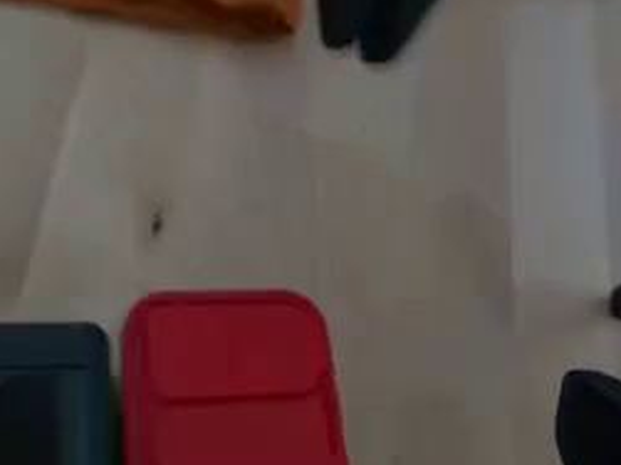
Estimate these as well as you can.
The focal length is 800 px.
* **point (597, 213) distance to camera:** 337 mm
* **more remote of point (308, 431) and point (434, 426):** point (434, 426)
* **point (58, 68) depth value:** 288 mm
